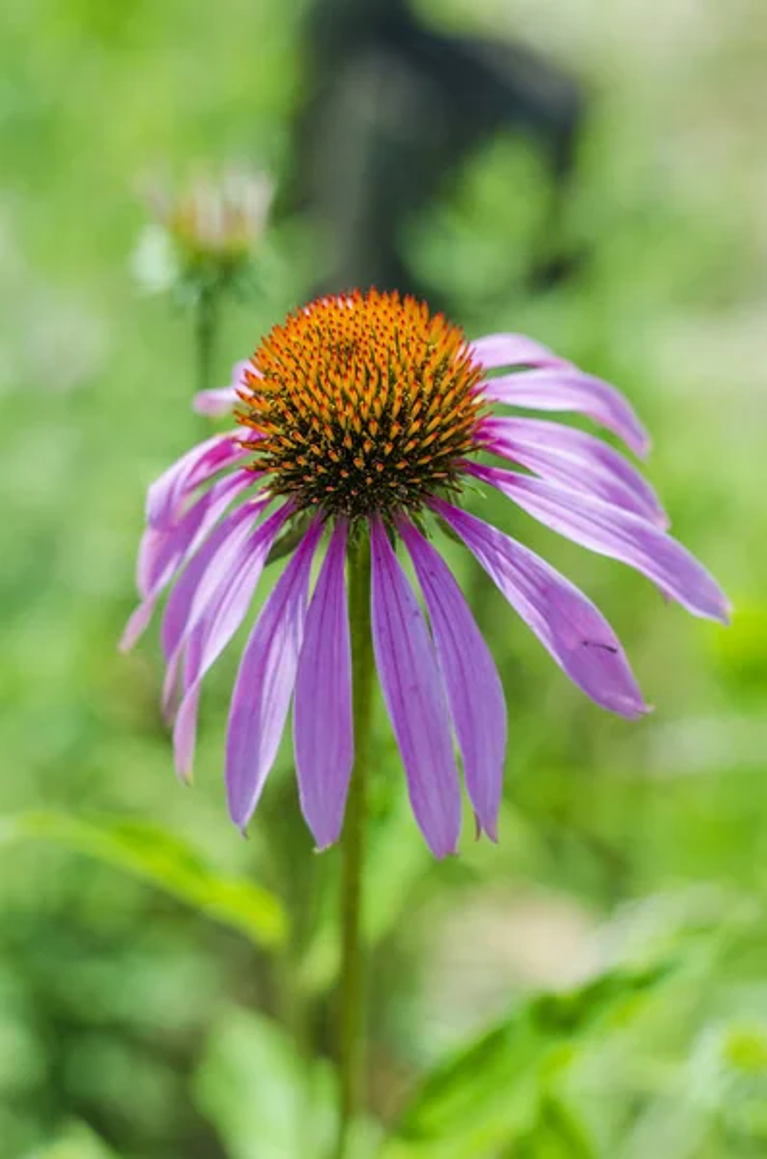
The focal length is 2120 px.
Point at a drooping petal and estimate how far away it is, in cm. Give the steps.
Position in the image: (414, 698)
Opposite edges: (375, 520), (449, 852)
Size in the image = √((449 - 375)² + (852 - 520)²) = 340 px
Real size ≈ 4.0 cm
Distance = focal length · real size / size in the image = 2120 · 4.0 / 340 = 24.9 cm
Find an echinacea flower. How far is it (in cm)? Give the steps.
Position in the image: (391, 481)
Opposite edges: (176, 754), (588, 377)
Size in the image = √((588 - 176)² + (754 - 377)²) = 558 px
Real size ≈ 7.2 cm
Distance = focal length · real size / size in the image = 2120 · 7.2 / 558 = 27.4 cm
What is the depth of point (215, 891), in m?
0.285
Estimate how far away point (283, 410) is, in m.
0.283
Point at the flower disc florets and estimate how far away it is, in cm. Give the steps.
Position in the image: (362, 404)
Opposite edges: (240, 422), (482, 377)
Size in the image = √((482 - 240)² + (422 - 377)²) = 246 px
Real size ≈ 3.3 cm
Distance = focal length · real size / size in the image = 2120 · 3.3 / 246 = 28.4 cm
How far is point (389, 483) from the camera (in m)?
0.273
